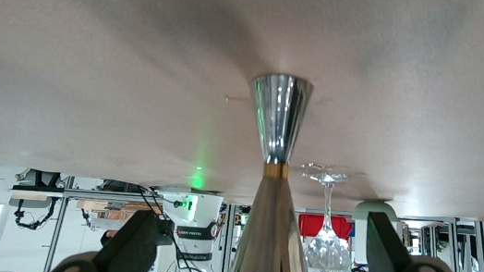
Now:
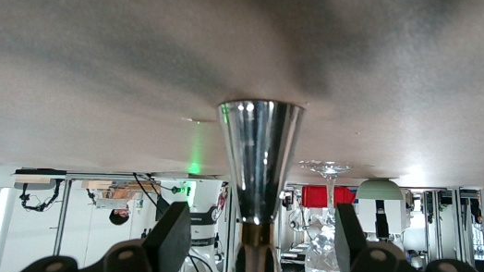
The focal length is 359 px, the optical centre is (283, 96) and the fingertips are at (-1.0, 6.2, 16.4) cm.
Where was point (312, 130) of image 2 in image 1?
[318, 114]
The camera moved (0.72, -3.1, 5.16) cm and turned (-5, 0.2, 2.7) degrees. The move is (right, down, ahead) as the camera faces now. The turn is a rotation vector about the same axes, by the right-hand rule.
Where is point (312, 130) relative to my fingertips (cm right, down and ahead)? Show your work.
Same point in image 1: (318, 114)
Lens distortion: small
With the camera's turn undone = (318, 114) rotated by (5, -0.2, -2.7) degrees = (317, 81)
Shift in y = 81 - 130 = -49 px
Pixels from centre = 81 - 96 = -15 px
Depth = (focal length * move down - pixels from centre * move ahead) / shift = (359 * (-3.1) - (-15) * 5.16) / (-49) = (-1112.9 - (-77.4)) / (-49) = -1035.5 / (-49) = 21.1 cm
Right of the camera = (x - centre x) * depth / focal length = (312 - 283) * 21.1 / 359 = 1.7 cm
Down from the camera = (y - centre y) * depth / focal length = (130 - 96) * 21.1 / 359 = 2.0 cm
From the fingertips = (right, down, depth) - fingertips = (1.7, 2.0, 21.1) - (-1.0, 6.2, 16.4) = (2.7, -4.2, 4.7) cm
If I closed now, would that point be between the fingertips? no
